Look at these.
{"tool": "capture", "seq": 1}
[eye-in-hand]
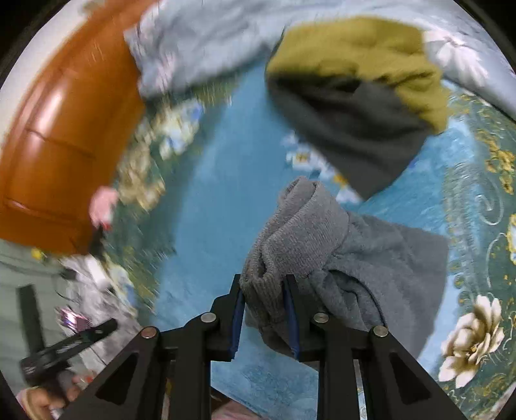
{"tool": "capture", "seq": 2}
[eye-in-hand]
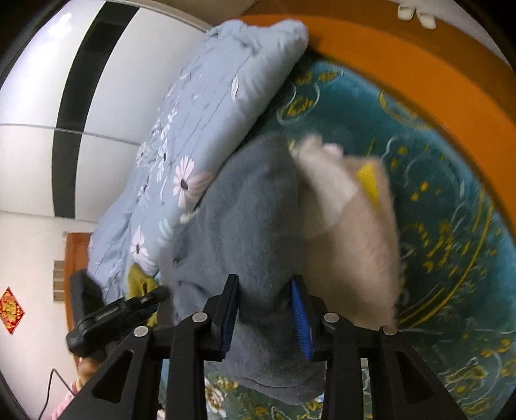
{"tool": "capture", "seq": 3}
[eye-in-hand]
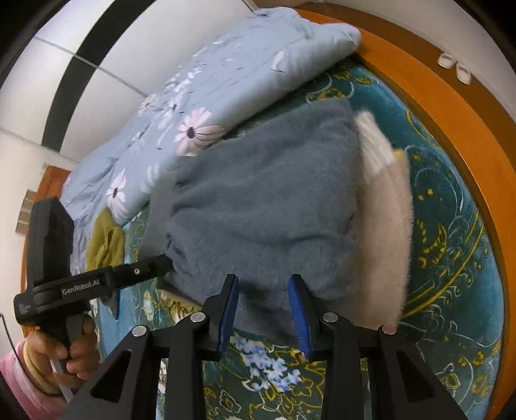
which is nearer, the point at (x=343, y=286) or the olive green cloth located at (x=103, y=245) The point at (x=343, y=286).
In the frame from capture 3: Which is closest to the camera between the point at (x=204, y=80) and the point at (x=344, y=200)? The point at (x=344, y=200).
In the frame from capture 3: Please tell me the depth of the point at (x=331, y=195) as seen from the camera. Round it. 12cm.
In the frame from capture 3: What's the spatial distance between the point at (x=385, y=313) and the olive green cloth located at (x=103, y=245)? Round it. 85cm.
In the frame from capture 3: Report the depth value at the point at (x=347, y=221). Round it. 12cm.
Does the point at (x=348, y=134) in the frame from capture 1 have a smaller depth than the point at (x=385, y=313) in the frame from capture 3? No.
